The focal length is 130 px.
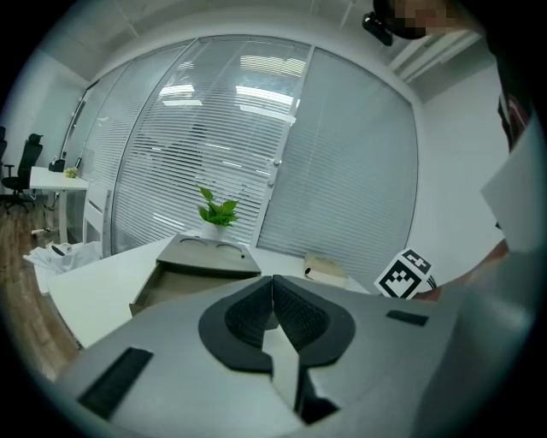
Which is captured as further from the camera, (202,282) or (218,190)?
(218,190)

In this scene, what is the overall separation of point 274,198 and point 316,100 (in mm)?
675

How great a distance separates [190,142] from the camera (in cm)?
58.9

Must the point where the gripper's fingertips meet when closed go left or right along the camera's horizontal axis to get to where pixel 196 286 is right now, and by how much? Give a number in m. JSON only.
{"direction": "left", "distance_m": 0.171}

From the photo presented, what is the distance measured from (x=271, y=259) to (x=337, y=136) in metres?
0.76

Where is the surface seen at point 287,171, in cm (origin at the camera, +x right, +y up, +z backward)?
(8.0, 22.6, -62.9)

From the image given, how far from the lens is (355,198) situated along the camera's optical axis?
657mm

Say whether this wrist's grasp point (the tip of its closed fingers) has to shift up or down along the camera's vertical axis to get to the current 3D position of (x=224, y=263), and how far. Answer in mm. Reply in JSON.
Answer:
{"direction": "down", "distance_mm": 63}

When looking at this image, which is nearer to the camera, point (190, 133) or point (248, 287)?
point (248, 287)

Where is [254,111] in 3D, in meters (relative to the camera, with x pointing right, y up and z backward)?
(-0.097, 0.577, -0.594)

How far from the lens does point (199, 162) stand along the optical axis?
0.60 m

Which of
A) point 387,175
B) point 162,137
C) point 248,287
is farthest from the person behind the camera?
point 387,175

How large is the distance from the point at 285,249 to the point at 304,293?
0.60m

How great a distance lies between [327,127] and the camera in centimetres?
62.2

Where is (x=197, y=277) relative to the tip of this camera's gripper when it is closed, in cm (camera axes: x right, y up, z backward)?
(-18.4, -9.1, -15.1)

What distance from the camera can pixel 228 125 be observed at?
593 millimetres

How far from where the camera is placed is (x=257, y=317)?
3.21 inches

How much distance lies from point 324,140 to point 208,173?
646mm

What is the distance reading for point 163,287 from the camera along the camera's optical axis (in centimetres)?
18.8

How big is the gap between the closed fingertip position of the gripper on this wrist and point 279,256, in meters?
0.50

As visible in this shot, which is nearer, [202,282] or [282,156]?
[202,282]

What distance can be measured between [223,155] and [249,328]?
70.2cm

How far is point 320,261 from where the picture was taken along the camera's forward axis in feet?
1.73

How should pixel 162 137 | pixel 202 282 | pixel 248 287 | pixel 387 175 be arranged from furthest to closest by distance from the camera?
pixel 387 175 → pixel 162 137 → pixel 202 282 → pixel 248 287

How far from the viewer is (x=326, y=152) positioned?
0.63m

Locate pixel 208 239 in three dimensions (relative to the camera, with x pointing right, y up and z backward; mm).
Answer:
(-217, -81, -408)

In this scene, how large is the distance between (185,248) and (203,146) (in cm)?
56.4
